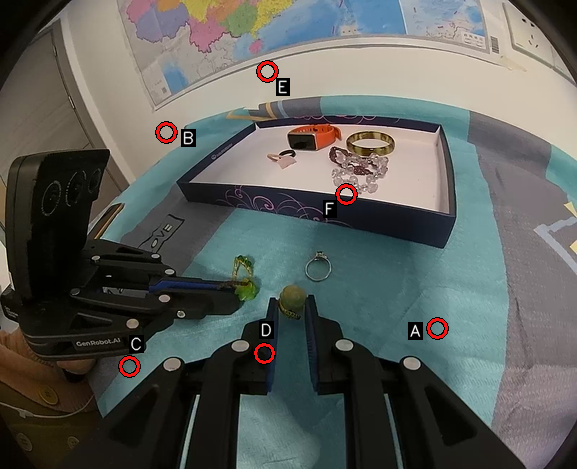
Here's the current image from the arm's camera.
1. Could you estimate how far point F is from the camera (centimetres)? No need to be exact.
19cm.
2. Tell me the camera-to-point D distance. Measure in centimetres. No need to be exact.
8cm.
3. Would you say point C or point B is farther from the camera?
Point B.
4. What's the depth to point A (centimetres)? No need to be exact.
10cm.
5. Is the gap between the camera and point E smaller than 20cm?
No.
